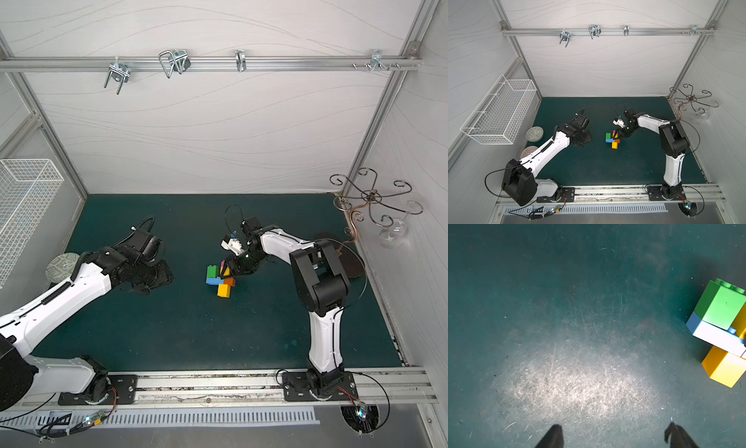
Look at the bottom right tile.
Q1. What's the z-distance of the blue crossbar seen at (715, 336) from the camera?
A1. roughly 20.1 cm

Q2. What's the z-distance of pixel (532, 441) from the camera?
A2. roughly 22.1 cm

Q3. What's the z-distance of pixel (494, 440) from the camera?
A3. roughly 21.3 cm

Q4. What's the z-distance of the yellow end brick seen at (725, 368) from the camera?
A4. roughly 21.6 cm

Q5. What's the z-distance of pixel (504, 345) from the camera?
A5. roughly 19.7 cm

Q6. What's the z-distance of pixel (689, 431) from the camera?
A6. roughly 26.1 cm

